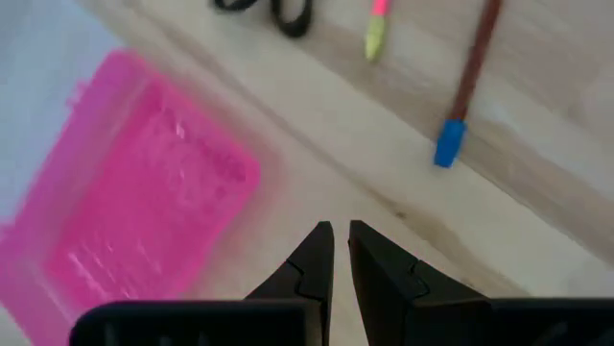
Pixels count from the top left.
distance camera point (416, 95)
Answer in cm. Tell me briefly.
The camera sees point (416, 95) at a depth of 17.8 cm.
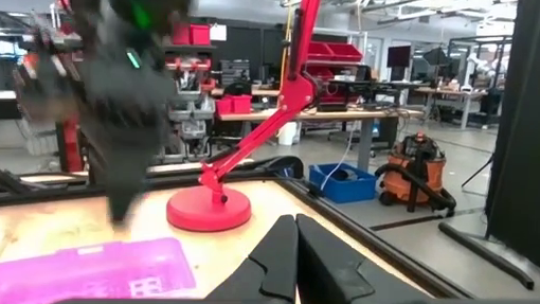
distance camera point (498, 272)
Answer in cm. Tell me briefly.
The camera sees point (498, 272) at a depth of 178.4 cm.
